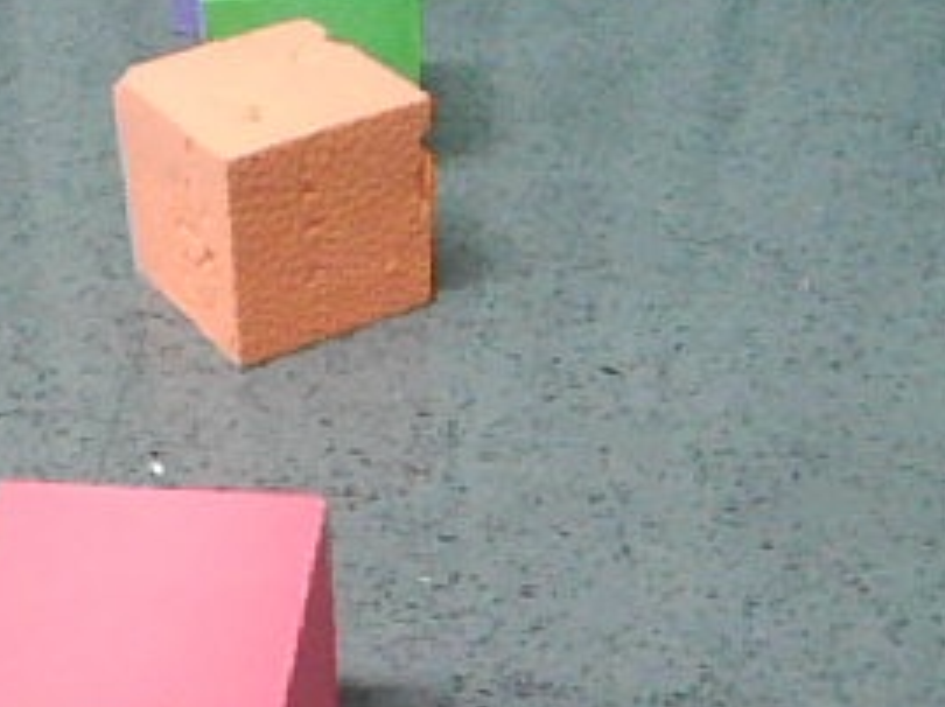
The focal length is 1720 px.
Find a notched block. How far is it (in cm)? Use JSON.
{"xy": [271, 148], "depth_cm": 41.4}
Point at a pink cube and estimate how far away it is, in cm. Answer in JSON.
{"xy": [124, 691], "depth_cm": 27.3}
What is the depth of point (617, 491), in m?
0.400
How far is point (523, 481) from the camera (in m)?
0.405
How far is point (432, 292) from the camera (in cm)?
47.1
